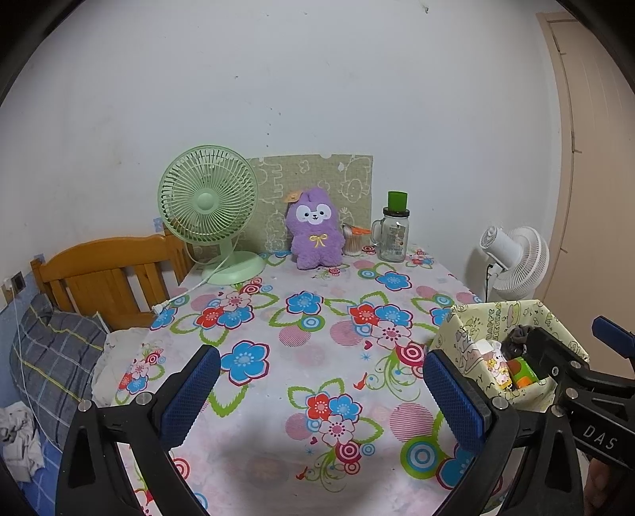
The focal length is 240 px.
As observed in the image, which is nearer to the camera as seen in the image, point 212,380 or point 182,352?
point 212,380

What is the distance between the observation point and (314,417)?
0.856ft

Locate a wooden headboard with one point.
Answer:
(103,274)

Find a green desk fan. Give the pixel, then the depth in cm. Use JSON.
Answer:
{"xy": [208, 199], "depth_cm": 41.7}

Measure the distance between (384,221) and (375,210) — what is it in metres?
0.120

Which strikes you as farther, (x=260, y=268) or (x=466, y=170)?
(x=466, y=170)

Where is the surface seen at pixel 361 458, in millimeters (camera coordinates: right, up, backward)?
(44, -195, -208)

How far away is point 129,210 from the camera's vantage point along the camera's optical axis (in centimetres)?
58.1

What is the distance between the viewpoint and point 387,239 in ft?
2.038

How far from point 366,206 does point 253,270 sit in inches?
15.02

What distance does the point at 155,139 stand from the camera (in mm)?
508

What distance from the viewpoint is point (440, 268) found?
23.75 inches

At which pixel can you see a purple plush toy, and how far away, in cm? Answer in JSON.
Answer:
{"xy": [315, 230], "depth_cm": 59.7}

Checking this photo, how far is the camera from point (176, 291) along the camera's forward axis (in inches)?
20.70

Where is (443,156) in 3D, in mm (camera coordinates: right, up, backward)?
(402, 395, -655)

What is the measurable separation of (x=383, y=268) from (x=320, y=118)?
1.465 ft

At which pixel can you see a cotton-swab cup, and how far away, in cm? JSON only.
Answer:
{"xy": [353, 240], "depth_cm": 66.0}

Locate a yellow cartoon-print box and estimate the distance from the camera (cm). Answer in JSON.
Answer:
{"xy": [460, 333], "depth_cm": 24.8}

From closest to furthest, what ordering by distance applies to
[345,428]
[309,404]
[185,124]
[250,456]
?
[250,456]
[345,428]
[309,404]
[185,124]

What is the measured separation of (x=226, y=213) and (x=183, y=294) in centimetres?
22.1

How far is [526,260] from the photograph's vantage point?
0.606 meters

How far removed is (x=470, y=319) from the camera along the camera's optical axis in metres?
0.282
